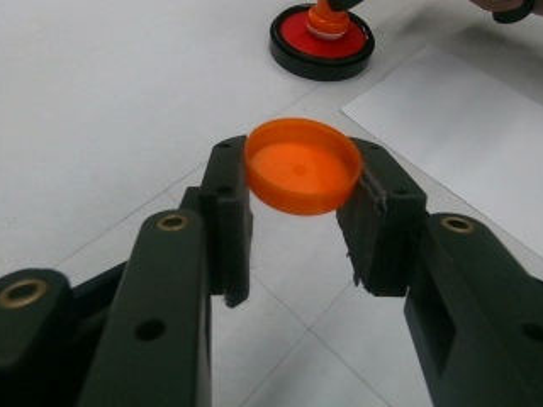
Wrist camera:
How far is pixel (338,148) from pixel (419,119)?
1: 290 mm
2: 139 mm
2: 139 mm
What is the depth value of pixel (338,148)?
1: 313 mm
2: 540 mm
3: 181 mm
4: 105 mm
4: 105 mm
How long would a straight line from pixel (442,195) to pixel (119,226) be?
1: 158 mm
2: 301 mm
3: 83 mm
1: 158 mm
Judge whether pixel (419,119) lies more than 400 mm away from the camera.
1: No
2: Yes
1: No
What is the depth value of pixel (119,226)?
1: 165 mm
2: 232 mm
1: 165 mm
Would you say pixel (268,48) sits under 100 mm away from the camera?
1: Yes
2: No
2: No
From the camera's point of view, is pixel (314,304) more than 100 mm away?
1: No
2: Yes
2: Yes
